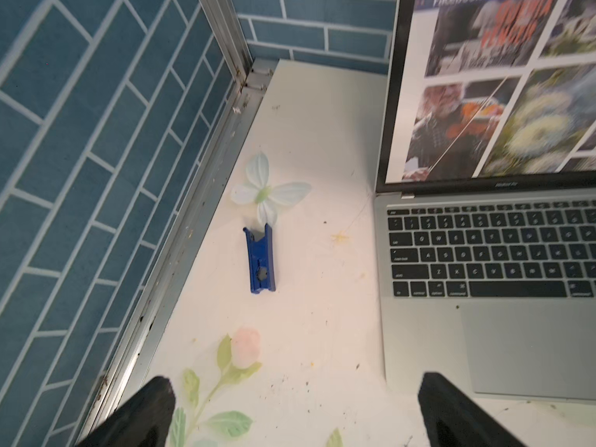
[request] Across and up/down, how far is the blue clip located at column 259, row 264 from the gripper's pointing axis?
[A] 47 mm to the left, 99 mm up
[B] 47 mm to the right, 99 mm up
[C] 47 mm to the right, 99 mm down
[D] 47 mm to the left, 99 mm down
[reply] D
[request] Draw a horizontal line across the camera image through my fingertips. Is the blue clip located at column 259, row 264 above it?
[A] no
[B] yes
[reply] B
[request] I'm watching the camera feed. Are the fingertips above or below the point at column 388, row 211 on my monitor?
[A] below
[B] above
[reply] A
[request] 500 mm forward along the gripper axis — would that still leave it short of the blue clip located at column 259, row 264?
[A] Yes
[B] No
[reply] B
